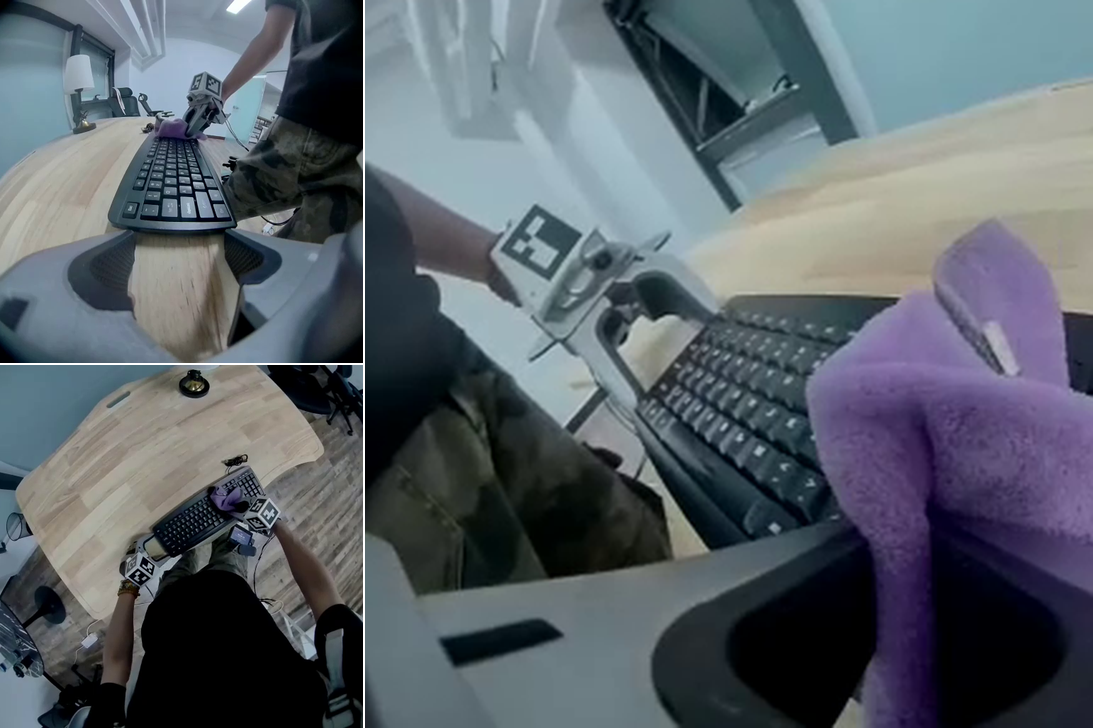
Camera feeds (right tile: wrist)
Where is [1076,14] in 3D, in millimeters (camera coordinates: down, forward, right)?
(-778, 376, 641)

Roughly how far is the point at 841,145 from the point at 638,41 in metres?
1.404

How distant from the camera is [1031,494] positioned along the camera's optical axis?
0.239ft

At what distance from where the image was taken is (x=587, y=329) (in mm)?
352

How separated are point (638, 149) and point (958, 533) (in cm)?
198.8

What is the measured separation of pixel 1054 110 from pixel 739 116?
1.803 metres

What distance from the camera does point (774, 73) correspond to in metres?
1.428

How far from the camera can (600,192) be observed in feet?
7.412

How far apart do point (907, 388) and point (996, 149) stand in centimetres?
38.9

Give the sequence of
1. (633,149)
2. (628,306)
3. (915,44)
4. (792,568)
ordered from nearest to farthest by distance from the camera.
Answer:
1. (792,568)
2. (628,306)
3. (915,44)
4. (633,149)

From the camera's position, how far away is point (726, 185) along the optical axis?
188.6 cm

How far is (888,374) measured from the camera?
9.7 cm

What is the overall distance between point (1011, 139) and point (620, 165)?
1919 millimetres

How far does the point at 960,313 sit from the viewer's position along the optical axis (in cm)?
9.8

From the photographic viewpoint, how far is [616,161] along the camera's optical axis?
1.885 meters

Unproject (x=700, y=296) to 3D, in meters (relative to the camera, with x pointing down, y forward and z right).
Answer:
(-0.062, 0.366, -0.027)

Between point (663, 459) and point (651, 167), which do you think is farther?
point (651, 167)

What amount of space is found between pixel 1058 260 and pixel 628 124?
1.952 m

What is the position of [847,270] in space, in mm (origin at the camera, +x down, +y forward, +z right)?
(-78, 301, 94)

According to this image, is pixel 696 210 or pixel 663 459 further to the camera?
pixel 696 210

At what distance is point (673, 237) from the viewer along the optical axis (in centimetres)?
195.2

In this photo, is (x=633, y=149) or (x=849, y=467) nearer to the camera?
(x=849, y=467)

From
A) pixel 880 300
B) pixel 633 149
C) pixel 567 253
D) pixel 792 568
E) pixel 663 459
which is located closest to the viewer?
pixel 792 568
